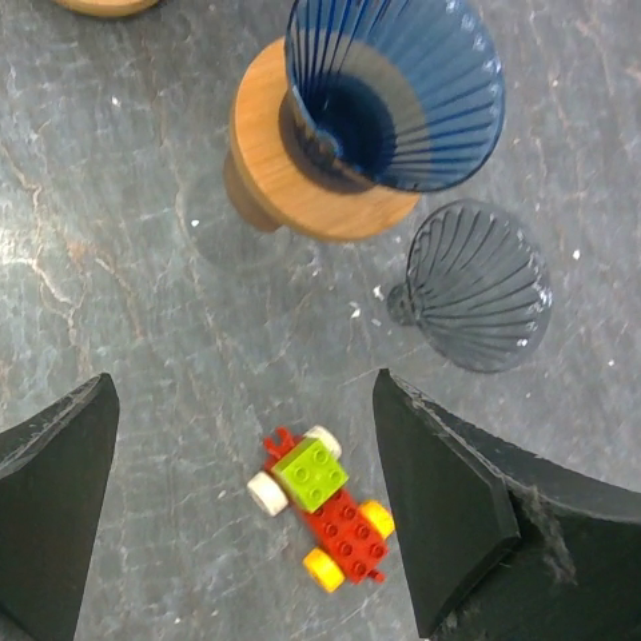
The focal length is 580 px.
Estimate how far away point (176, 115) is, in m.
0.397
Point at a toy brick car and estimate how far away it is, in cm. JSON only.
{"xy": [302, 477], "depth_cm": 34.2}
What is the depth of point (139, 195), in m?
0.382
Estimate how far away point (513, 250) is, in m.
0.381
